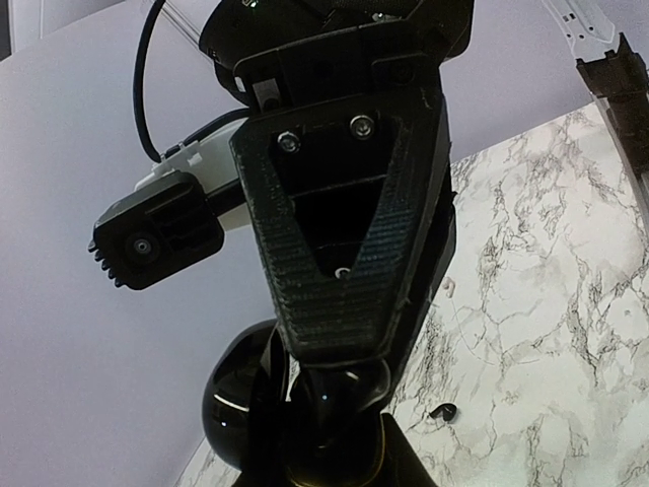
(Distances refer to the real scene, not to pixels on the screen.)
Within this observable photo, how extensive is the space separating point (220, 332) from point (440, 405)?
528mm

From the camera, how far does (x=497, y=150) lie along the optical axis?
2.008 ft

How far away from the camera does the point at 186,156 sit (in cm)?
13.2

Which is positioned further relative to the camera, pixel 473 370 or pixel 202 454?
pixel 202 454

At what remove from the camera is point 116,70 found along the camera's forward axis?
0.649 meters

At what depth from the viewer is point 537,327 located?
29.5cm

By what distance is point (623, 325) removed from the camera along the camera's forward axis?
220 mm

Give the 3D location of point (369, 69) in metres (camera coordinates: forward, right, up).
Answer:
(0.095, 0.012, 0.056)

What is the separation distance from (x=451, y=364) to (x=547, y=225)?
0.709 ft

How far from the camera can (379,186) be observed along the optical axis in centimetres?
9.7

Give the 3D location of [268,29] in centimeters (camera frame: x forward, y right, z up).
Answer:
(14.7, -3.2, 11.2)

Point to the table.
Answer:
(442, 413)

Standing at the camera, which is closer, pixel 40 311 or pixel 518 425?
pixel 518 425

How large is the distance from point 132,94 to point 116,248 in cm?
76.9

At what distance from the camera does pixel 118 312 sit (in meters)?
0.570

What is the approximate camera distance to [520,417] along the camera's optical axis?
0.791 feet

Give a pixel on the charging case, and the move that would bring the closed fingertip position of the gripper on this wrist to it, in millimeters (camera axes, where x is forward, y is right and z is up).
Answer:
(335, 401), offset (-37, 0, 27)

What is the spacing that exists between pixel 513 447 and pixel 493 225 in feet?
1.064

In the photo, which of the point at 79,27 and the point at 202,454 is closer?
the point at 202,454
